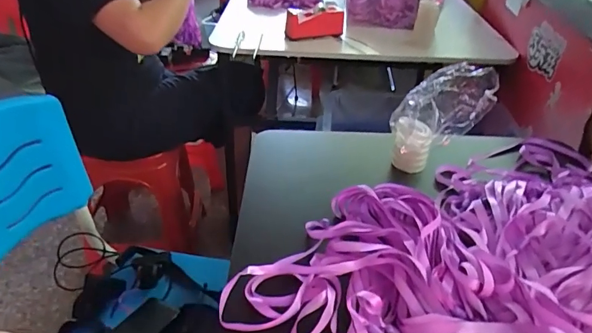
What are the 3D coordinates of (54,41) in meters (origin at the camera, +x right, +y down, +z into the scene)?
(-0.661, -0.342, 1.185)

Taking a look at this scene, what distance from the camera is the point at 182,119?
4.395 feet

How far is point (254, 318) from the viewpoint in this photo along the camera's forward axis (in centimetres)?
39.2

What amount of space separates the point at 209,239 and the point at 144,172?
25.39 inches

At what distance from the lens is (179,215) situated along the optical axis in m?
1.79

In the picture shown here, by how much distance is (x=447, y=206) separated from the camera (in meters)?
0.54

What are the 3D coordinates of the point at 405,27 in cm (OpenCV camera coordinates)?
(33.8, -42.9, 131.2)

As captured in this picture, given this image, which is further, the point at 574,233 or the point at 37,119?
the point at 37,119

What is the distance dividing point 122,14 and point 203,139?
2.011ft

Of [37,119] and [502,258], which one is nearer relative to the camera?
[502,258]

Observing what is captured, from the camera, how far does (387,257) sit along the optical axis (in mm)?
426

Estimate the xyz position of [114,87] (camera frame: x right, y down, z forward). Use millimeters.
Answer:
(-523, -229, 1248)

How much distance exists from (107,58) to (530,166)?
3.490 feet

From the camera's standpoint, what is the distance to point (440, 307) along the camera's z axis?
0.39m

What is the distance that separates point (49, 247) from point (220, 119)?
908mm

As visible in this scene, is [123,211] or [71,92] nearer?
[71,92]

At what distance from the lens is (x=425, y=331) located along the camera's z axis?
370mm

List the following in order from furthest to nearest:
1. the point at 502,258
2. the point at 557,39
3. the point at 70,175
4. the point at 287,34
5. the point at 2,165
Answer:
1. the point at 287,34
2. the point at 557,39
3. the point at 70,175
4. the point at 2,165
5. the point at 502,258

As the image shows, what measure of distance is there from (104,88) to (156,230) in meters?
0.77

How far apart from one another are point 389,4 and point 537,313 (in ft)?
3.79

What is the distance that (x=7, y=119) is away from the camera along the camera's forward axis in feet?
2.19

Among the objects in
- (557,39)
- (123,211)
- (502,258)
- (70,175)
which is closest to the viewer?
(502,258)

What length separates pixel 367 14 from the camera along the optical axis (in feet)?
4.56
